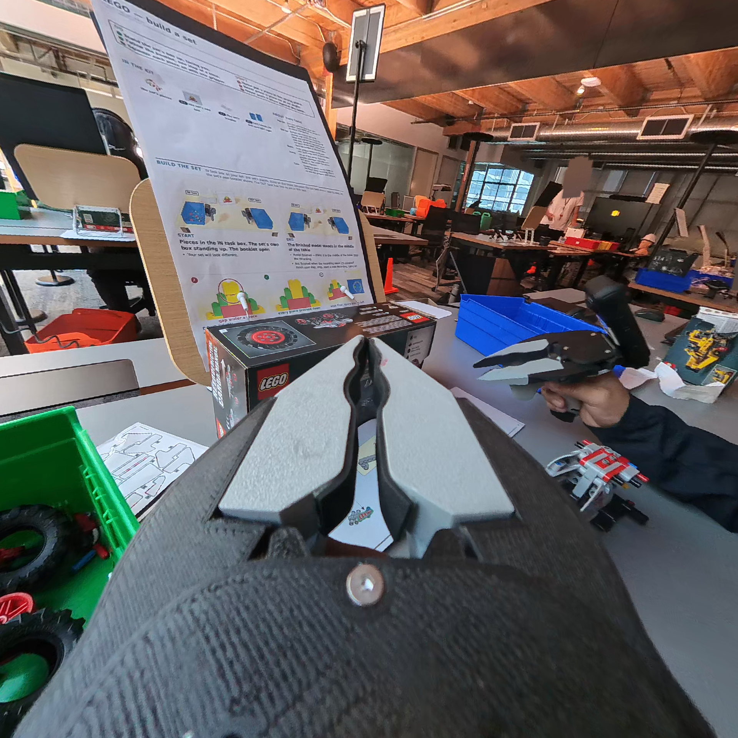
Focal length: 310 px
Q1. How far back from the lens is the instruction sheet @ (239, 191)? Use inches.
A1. Close to 15.2 inches.

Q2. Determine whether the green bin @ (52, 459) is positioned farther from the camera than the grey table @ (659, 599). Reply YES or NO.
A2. NO

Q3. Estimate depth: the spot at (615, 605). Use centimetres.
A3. Estimated at 5.1 centimetres.

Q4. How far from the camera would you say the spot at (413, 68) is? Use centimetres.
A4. Roughly 453.7 centimetres from the viewpoint.

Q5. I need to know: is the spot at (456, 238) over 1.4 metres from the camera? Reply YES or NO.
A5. YES

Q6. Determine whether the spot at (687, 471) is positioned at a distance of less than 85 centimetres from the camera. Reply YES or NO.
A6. YES

